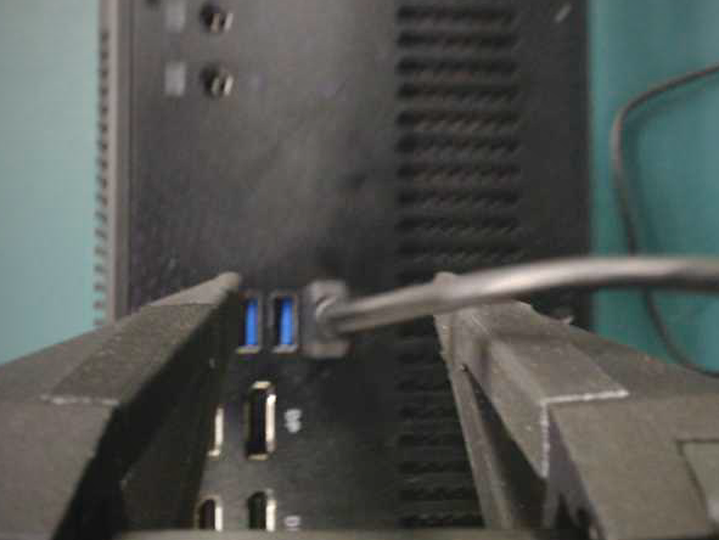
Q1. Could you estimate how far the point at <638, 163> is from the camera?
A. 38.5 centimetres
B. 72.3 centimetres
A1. A

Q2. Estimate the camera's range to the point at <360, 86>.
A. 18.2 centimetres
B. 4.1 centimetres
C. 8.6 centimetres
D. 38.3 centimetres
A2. A

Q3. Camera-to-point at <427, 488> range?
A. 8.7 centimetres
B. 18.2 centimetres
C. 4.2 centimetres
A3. B

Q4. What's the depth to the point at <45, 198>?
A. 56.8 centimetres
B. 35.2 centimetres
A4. B

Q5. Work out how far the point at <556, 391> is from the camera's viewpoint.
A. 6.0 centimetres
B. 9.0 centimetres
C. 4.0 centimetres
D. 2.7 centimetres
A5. B

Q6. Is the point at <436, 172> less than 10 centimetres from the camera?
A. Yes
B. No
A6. B

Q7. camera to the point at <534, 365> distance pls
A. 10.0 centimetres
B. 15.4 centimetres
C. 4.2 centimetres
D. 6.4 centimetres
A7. A

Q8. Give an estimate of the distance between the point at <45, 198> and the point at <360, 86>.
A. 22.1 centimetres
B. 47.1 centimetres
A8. A

